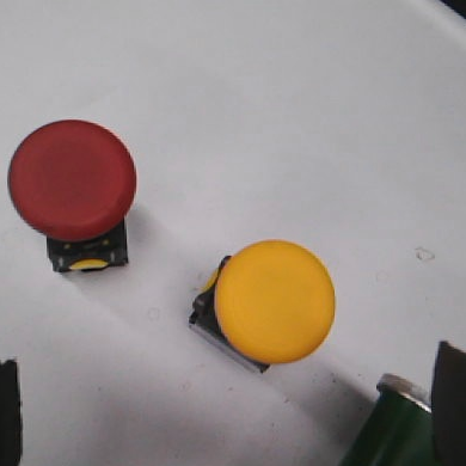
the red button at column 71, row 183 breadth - 38 mm.
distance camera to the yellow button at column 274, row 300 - 182 mm.
